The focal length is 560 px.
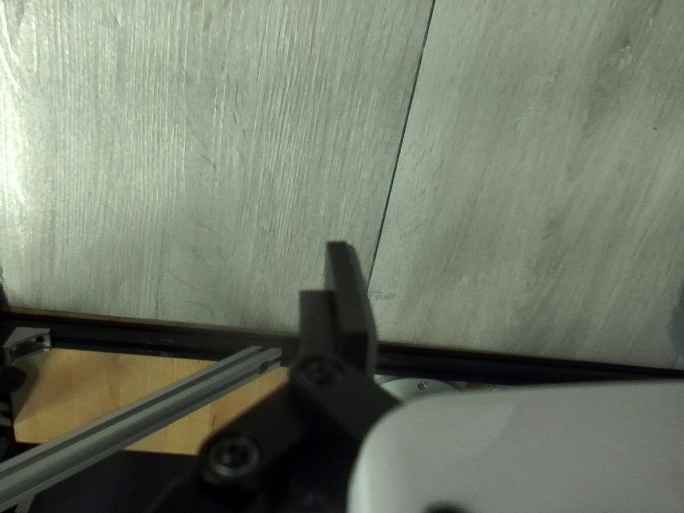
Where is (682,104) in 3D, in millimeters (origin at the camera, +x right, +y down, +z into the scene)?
(252, -113, 448)

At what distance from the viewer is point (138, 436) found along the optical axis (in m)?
0.387

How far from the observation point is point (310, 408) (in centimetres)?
10.3

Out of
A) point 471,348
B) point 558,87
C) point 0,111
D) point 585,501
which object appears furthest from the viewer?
point 471,348

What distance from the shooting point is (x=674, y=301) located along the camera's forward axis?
0.532 m

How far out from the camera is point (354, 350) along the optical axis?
11.4 centimetres

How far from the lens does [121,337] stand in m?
0.466

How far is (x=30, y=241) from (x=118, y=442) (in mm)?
180

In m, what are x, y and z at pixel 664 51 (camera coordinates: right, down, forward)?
(0.229, -0.146, 0.428)

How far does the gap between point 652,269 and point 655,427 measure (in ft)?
1.594

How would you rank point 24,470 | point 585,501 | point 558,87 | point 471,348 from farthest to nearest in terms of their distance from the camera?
point 471,348 → point 558,87 → point 24,470 → point 585,501

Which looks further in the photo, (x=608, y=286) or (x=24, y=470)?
(x=608, y=286)

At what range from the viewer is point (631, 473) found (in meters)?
0.075

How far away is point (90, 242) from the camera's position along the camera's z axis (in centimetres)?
44.0

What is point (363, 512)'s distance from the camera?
0.240ft

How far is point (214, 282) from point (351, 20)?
0.756 feet

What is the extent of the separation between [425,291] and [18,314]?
1.150 ft

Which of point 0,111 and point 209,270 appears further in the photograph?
point 209,270

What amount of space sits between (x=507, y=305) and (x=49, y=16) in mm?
427

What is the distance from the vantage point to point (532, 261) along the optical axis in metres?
0.496

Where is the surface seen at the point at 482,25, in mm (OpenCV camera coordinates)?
(96, -160, 403)

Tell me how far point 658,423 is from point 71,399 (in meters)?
0.534

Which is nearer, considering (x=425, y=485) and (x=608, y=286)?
(x=425, y=485)
